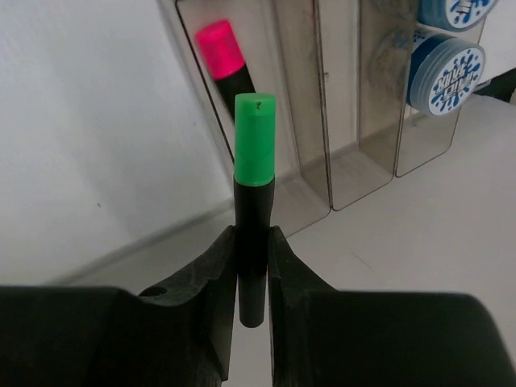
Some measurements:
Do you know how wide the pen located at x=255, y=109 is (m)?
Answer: roughly 0.014 m
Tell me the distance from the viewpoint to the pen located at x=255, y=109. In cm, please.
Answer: roughly 10.8 cm
